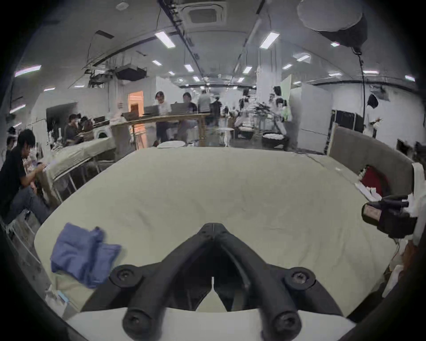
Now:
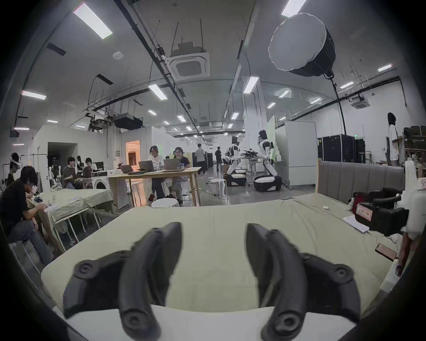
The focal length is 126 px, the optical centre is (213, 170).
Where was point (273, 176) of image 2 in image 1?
[282, 135]
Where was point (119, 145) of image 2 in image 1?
[121, 97]
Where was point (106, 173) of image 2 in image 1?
[108, 122]
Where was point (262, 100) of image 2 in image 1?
[279, 59]
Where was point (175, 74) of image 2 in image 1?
[186, 22]
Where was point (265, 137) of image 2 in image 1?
[279, 93]
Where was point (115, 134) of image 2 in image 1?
[117, 86]
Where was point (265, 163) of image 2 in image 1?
[276, 120]
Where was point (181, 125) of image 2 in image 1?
[188, 76]
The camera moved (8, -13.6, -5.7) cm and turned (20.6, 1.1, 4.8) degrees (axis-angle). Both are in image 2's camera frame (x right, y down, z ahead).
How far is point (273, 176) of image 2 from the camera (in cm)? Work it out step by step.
Same point in image 1: (282, 135)
Lens distortion: too large to triangulate
Estimated depth ≈ 298.9 cm
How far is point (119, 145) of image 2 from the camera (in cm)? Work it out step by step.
Same point in image 1: (121, 97)
Lens distortion: too large to triangulate
Estimated depth ≈ 619.1 cm
